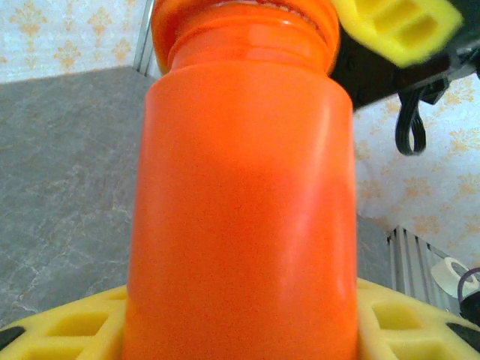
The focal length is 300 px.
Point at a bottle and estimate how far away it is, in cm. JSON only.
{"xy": [240, 210], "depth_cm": 5.3}
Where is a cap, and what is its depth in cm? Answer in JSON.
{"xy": [163, 30], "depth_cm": 7.1}
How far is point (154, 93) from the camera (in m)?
0.064
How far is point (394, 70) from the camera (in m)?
0.114
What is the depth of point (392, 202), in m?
0.652
